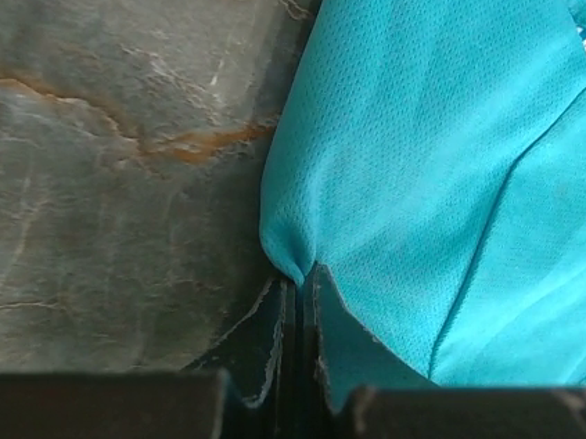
What's the depth to point (520, 273) (cm)? A rough figure will do.
approx. 19 centimeters

Please tell me the depth of point (18, 202) as seen from the camera. (Unit: cm) A rough figure will do.
approx. 11 centimeters

I'd like to know how much farther point (489, 364) is than point (209, 243) from where the camera is. (Unit: cm) A rough figure will do.
approx. 7 centimeters

